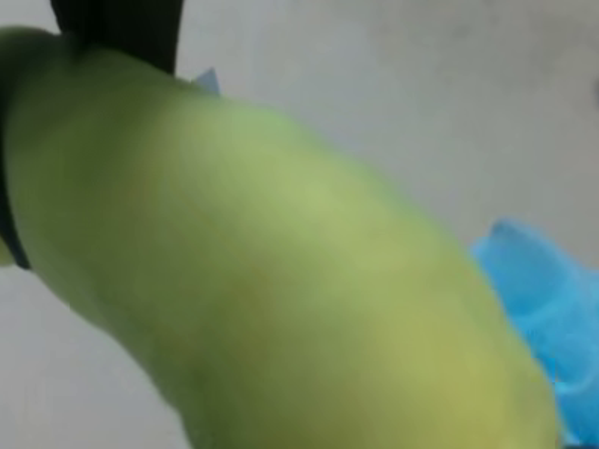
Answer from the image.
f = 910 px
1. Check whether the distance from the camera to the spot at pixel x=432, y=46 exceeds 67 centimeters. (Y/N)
N.
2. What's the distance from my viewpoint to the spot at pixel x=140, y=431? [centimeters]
36.2 centimeters.
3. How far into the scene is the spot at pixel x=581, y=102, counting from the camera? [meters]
0.469 meters.
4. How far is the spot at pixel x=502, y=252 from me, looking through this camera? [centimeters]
31.0 centimeters.
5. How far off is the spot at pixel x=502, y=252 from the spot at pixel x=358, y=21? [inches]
8.9 inches.
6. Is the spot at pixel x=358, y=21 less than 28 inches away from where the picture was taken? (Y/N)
Y.
